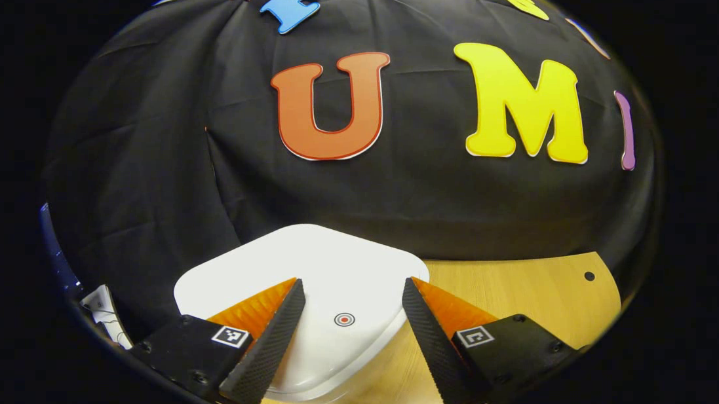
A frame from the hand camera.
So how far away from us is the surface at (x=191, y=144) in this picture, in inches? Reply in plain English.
From the lens, the surface at (x=191, y=144) is about 17.3 inches away.

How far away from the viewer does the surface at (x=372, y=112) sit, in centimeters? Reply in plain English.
In this image, the depth of the surface at (x=372, y=112) is roughly 40.0 centimeters.

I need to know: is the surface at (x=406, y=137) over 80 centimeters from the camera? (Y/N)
N

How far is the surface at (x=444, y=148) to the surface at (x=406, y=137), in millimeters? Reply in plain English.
As the crow flies, the surface at (x=444, y=148) to the surface at (x=406, y=137) is 81 millimeters.

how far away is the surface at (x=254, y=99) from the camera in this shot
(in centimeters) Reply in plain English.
Relative to the camera, the surface at (x=254, y=99) sits at a depth of 44.5 centimeters.

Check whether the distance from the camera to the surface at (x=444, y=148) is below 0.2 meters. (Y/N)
N

